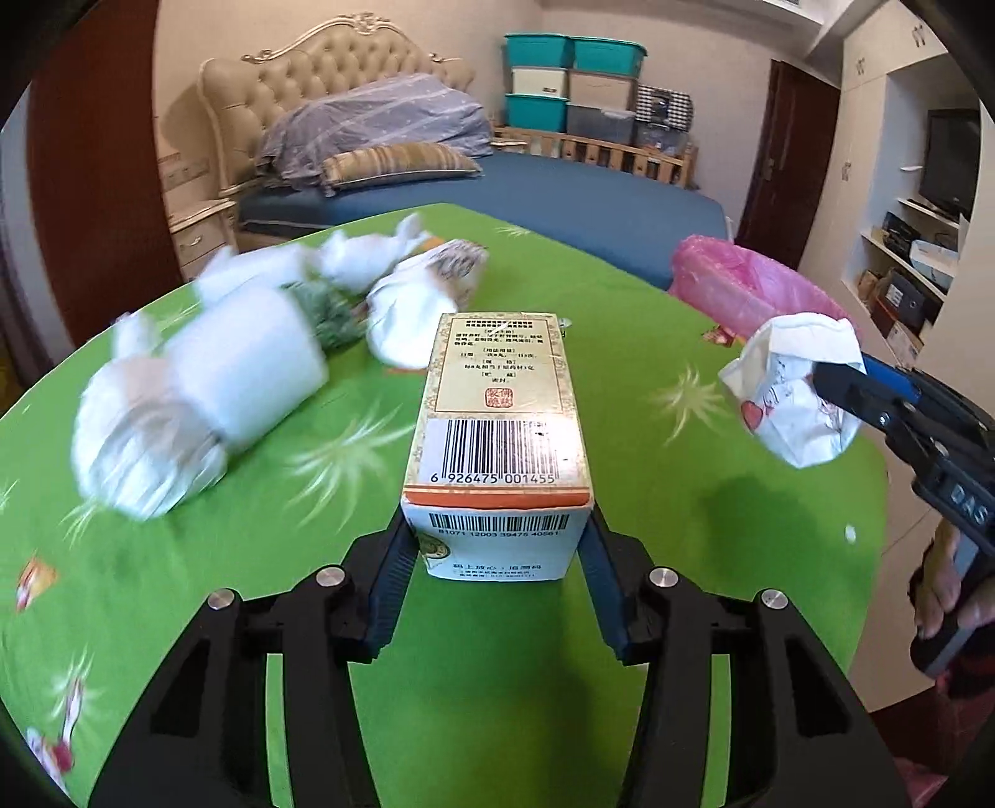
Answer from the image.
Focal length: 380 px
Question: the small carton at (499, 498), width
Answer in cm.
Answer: It's about 4.8 centimeters across.

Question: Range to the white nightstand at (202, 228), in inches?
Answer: I'd estimate 40.8 inches.

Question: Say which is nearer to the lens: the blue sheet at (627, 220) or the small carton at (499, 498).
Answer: Closer: the small carton

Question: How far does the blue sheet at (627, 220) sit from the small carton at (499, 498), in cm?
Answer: 108.1 centimeters

